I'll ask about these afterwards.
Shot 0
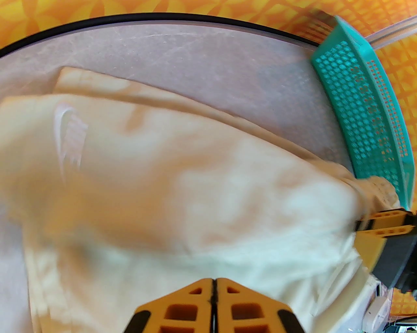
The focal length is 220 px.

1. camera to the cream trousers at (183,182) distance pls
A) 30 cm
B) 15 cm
B
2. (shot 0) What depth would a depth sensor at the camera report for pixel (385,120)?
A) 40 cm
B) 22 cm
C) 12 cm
B
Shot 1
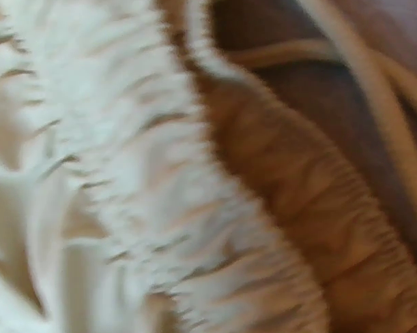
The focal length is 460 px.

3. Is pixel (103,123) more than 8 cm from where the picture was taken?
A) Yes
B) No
A
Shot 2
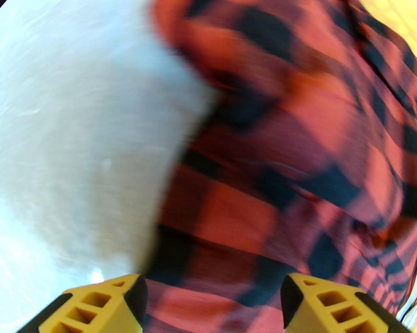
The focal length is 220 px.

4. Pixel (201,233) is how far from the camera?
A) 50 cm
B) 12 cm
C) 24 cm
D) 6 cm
B
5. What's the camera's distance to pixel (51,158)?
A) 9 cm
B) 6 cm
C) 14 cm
A
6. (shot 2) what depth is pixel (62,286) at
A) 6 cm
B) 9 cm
B
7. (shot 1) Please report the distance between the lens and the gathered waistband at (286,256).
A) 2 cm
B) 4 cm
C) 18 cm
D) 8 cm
D
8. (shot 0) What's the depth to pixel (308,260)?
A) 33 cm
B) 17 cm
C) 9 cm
B
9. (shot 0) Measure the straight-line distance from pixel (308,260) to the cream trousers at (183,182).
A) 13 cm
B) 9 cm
A
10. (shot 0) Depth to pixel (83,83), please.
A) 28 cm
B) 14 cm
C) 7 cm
B
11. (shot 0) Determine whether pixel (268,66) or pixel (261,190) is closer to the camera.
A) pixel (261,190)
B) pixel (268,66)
A
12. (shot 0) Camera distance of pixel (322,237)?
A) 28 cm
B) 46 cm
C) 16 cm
C
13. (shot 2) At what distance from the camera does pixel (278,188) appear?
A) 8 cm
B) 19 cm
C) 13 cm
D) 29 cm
C
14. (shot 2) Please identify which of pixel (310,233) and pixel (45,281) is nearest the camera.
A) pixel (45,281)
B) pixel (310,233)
A
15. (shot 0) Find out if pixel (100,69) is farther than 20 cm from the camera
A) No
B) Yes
A
